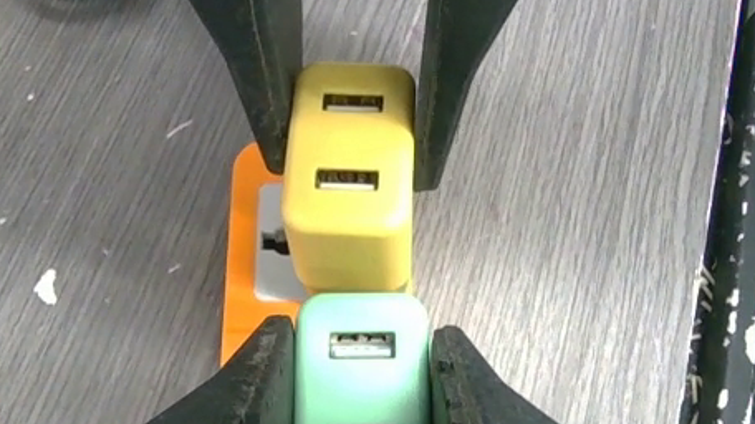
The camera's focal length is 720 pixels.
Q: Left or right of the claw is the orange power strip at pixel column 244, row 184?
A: left
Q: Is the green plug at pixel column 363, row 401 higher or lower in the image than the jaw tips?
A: lower
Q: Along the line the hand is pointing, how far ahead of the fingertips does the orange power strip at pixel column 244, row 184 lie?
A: 0.057 m
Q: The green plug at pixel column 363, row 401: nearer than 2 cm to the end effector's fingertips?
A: no
